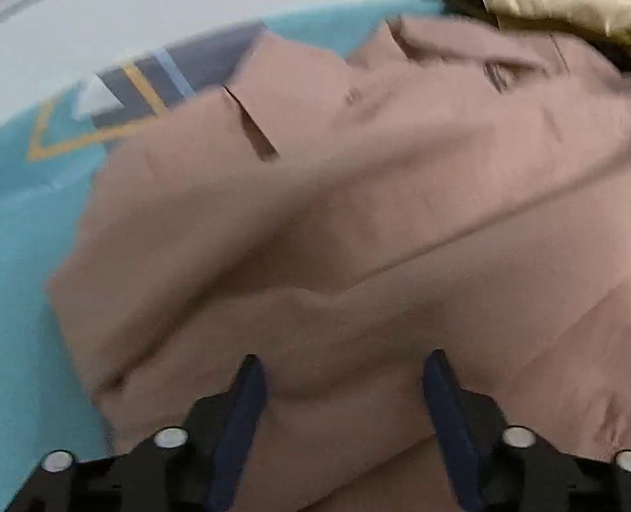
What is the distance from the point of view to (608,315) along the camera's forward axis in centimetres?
13.1

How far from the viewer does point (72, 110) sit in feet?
0.917

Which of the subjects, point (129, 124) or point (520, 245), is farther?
point (129, 124)

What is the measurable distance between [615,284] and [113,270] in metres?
0.206

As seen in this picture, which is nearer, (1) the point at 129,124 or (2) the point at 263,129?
(2) the point at 263,129

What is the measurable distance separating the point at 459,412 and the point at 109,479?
0.079 m

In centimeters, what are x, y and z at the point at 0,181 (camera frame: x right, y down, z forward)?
(-28.9, -6.9, 27.5)

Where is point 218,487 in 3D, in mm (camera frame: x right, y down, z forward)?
(-20, 45, 67)

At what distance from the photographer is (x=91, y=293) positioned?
14.3 centimetres

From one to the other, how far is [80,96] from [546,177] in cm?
34.9

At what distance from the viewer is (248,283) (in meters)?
0.143

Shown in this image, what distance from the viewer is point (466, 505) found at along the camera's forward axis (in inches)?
2.49

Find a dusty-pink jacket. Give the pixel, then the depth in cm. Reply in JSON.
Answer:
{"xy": [405, 219], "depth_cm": 15.2}

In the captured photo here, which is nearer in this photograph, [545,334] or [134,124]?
[545,334]

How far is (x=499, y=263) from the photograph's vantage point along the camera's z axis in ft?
0.424

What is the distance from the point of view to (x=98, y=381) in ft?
0.412

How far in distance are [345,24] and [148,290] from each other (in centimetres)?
30.8

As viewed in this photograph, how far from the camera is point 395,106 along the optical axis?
223 mm
